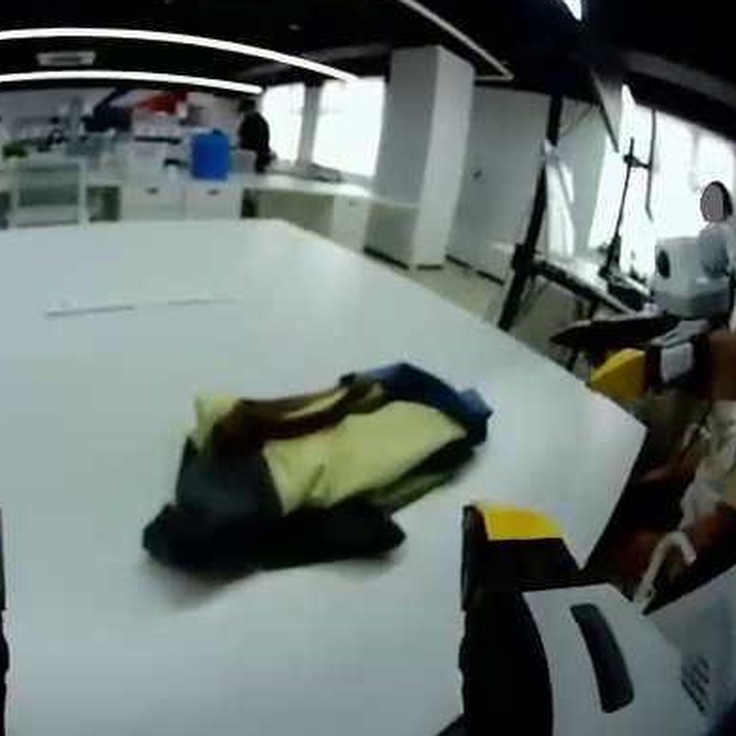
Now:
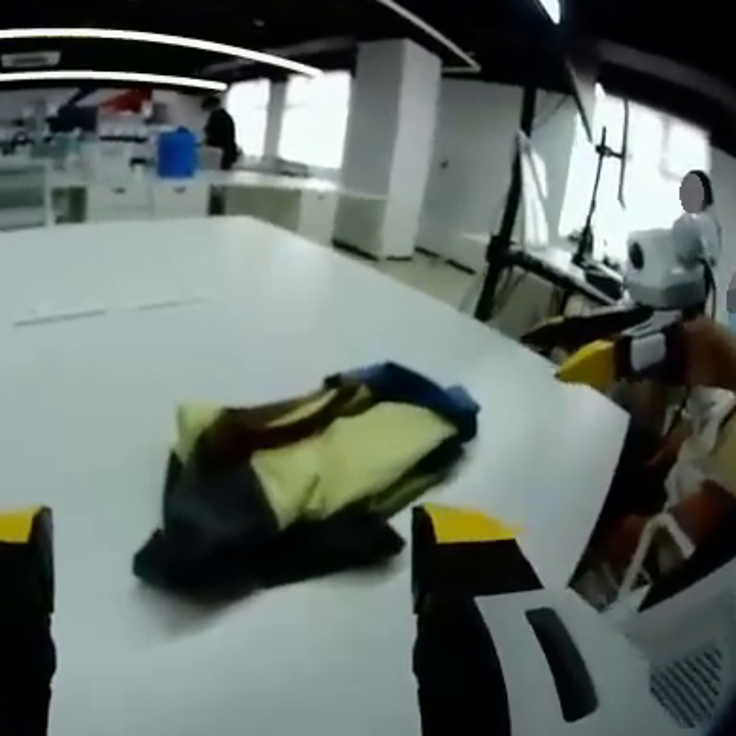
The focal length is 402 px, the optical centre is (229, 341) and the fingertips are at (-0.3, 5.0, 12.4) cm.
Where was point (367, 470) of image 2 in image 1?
[373, 465]
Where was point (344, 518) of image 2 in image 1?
[345, 508]
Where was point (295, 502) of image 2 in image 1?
[300, 490]
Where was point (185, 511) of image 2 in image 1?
[197, 493]
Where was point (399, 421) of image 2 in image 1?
[408, 420]
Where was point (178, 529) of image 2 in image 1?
[188, 509]
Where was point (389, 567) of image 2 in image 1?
[388, 559]
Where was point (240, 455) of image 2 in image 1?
[253, 444]
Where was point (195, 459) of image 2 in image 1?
[211, 445]
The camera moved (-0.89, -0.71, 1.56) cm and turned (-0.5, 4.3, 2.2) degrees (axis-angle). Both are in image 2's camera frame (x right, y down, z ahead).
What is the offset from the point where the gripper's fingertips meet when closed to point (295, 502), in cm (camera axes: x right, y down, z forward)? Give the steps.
Match in image 1: (300, 490)
Lens distortion: small
Corrected for the turn = (300, 490) rotated by (0.5, -4.3, -2.2) degrees = (275, 482)
Shift in x = 275 − 295 = -20 px
Pixels from centre = 275 − 229 = 46 px
Depth = (focal length × move right − pixels from centre × move ahead) ÷ shift = (402 × (-0.89) − 46 × 1.56) ÷ (-20) = (-357.78 − 71.76) ÷ (-20) = -429.54 ÷ (-20) = 21.5 cm
Right of the camera ≈ 3.8 cm
Down from the camera ≈ 9.2 cm
From the fingertips = (right, down, depth) − fingertips = (3.8, 9.2, 21.5) − (-0.3, 5.0, 12.4) = (4.1, 4.2, 9.1) cm
Would the fingertips close on that exact spot? no
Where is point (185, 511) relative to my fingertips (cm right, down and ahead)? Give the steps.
Match in image 1: (197, 493)
Lens distortion: too large to triangulate
Depth by eye ≈ 21.1 cm
Right of the camera ≈ -2.5 cm
Down from the camera ≈ 9.6 cm
From the fingertips = (right, down, depth) − fingertips = (-2.5, 9.6, 21.1) − (-0.3, 5.0, 12.4) = (-2.2, 4.6, 8.7) cm
Would the fingertips close on that exact spot? no
